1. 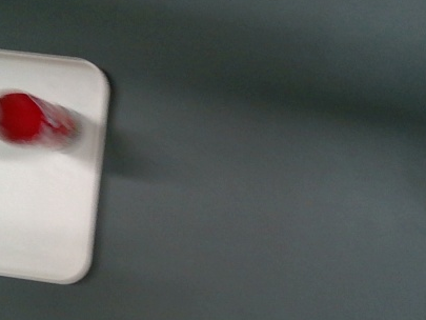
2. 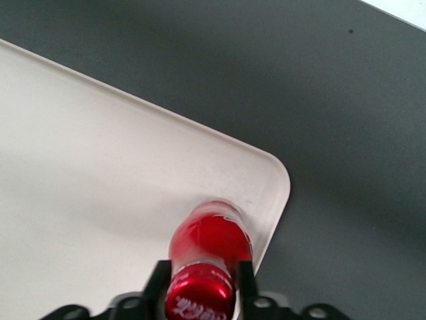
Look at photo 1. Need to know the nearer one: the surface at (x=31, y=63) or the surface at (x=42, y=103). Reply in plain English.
Pretty sure it's the surface at (x=42, y=103).
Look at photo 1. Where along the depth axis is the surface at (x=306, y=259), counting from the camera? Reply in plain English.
It's 48.2 centimetres away.
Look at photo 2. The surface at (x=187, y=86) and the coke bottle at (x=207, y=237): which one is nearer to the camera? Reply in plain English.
The coke bottle at (x=207, y=237) is closer.
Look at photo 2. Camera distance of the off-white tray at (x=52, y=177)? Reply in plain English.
It's 32.1 centimetres away.
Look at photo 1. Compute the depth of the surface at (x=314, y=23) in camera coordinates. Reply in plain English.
I'd say 49.5 centimetres.
